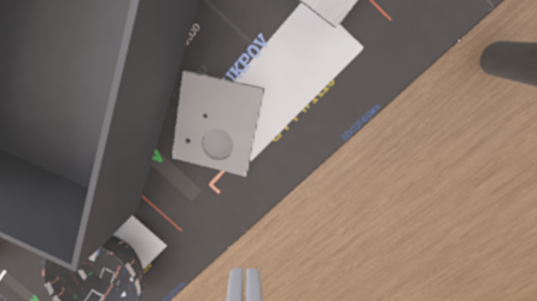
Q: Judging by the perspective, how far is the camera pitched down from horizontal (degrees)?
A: 71
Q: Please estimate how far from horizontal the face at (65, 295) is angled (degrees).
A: 78
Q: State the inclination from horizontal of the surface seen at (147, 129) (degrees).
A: 90
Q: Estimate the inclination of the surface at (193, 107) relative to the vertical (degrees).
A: 90
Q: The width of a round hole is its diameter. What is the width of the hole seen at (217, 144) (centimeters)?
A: 3.4
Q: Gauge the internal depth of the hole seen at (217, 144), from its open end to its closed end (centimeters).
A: 0.7
